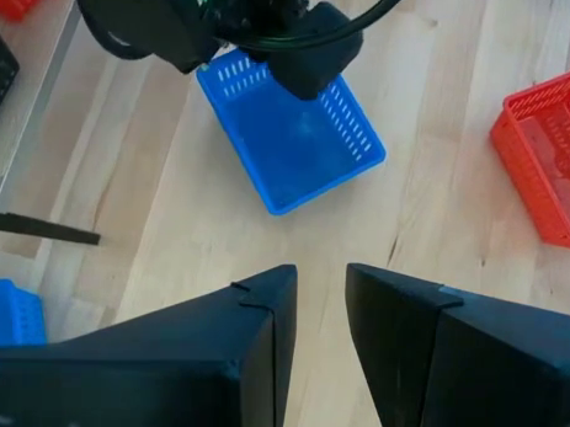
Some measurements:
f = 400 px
Along the viewing direction, how far away is point (78,177)? Reply in plain English. It's about 15.8 inches away.
What depth does the camera see point (289,215) at? Reply in plain English. Around 15.8 inches.
Point (272,33) is how far from the camera? Reply in plain English. Around 11.0 inches.
Of the two, point (264,311) and point (417,107), which one is farther back? Reply in plain English. My answer is point (417,107).
Work out which of point (326,364) and point (457,51) is closer to the camera. Reply in plain English. That would be point (326,364).
Straight-line distance, point (264,311) to point (326,364)? Reply in plain English. Around 13.0 inches.
